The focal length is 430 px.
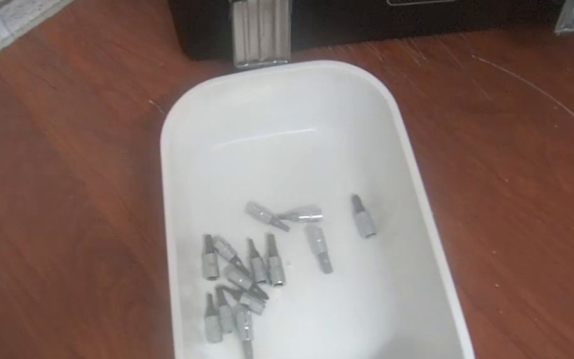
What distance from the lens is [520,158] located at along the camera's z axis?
0.38 meters

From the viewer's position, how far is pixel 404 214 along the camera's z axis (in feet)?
1.11

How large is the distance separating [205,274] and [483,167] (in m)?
0.23

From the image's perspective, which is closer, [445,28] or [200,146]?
[200,146]

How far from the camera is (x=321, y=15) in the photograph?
0.38 metres

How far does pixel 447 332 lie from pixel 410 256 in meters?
0.06

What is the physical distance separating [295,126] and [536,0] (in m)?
0.21

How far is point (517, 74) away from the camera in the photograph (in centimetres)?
41.2

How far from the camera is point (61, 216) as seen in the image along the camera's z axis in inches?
13.45

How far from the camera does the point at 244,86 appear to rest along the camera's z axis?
356mm

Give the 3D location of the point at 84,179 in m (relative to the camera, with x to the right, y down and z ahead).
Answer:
(-0.182, 0.000, 0.358)

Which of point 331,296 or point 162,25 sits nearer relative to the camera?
point 331,296

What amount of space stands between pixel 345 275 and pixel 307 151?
101mm

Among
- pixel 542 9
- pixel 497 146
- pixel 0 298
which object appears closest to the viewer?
pixel 0 298

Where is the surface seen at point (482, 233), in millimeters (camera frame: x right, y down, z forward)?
(140, 40, 353)

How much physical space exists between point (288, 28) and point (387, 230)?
16.9cm

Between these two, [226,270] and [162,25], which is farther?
[162,25]

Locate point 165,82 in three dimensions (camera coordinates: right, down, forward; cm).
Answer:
(-12.0, -8.7, 40.5)

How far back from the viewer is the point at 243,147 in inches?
14.64

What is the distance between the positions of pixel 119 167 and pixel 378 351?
251 millimetres

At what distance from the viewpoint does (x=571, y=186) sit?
1.220ft

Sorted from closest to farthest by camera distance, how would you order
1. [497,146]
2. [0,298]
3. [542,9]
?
[0,298]
[497,146]
[542,9]

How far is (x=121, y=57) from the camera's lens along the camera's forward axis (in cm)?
41.8
